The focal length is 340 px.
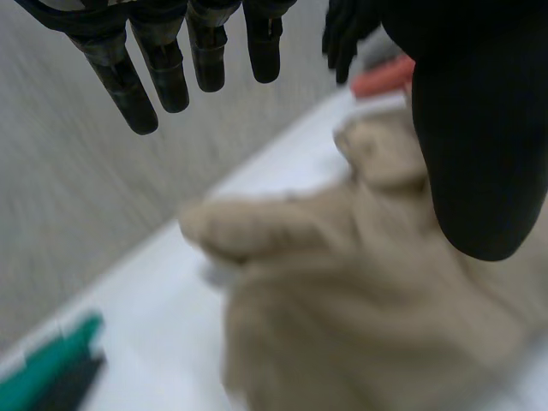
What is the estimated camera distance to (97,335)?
44.4 centimetres

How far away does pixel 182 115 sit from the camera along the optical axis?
2.444 ft

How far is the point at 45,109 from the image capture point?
0.60 m

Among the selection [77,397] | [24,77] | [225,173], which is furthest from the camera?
[225,173]

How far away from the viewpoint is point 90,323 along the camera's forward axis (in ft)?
1.49

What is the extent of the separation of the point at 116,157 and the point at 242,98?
1.100 ft

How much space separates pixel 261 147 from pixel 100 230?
42.2 cm

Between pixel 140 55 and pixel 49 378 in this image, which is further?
pixel 140 55

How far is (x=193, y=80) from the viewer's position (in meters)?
0.75

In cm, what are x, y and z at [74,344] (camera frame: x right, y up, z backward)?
(-23.9, -16.3, -39.8)

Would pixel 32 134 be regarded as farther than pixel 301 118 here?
No

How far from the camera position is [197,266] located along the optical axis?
47.0 centimetres

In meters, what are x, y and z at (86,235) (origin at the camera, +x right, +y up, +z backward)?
(-0.364, -0.053, -0.645)

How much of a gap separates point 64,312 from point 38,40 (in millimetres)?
490

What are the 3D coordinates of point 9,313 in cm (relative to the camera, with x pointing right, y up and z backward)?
(-46.3, -18.4, -58.2)

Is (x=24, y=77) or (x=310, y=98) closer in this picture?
(x=24, y=77)

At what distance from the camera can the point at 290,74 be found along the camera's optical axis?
914mm

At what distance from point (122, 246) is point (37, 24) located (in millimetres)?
428

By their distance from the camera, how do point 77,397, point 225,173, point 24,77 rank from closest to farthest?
point 77,397 < point 24,77 < point 225,173

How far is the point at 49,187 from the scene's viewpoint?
0.61 metres

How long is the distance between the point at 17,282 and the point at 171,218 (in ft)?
0.96

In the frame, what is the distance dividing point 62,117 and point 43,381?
46.8 cm

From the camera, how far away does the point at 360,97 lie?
0.73m
